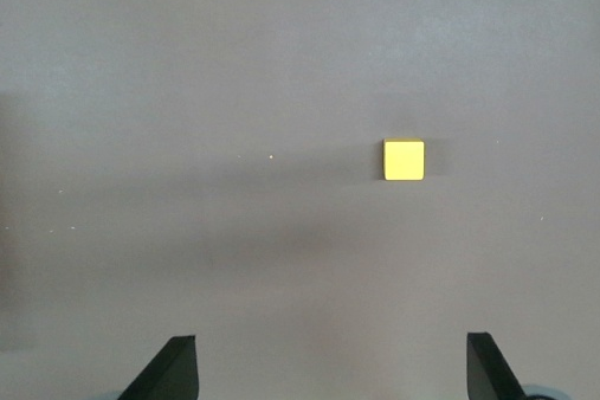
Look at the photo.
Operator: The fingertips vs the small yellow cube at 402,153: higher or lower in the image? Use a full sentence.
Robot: In the image, the fingertips appear lower than the small yellow cube at 402,153.
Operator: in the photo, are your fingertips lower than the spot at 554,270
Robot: Yes.
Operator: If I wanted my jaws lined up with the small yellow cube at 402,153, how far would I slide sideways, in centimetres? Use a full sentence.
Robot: The lateral move that lines the hand up with the small yellow cube at 402,153 is 6.7 cm right.
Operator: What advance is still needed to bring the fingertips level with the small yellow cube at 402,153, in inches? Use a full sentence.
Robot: The approach-axis offset between the TCP and the small yellow cube at 402,153 is 17.0 in.
